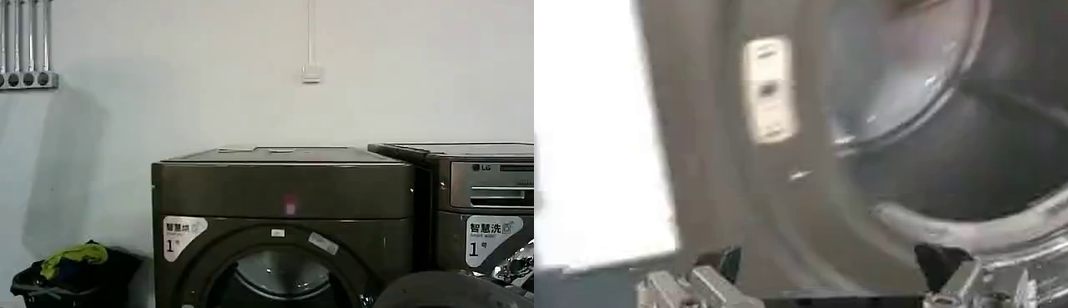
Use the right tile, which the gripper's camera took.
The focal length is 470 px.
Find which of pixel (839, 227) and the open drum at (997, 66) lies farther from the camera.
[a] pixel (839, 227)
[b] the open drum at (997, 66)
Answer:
b
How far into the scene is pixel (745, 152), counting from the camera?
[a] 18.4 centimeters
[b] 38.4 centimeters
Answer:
b
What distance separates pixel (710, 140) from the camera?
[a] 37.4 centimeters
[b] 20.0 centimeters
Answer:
a
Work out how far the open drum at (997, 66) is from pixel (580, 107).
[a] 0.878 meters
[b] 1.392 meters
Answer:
a
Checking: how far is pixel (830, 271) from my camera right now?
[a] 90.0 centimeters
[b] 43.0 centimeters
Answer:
b
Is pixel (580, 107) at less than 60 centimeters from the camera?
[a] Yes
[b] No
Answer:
b
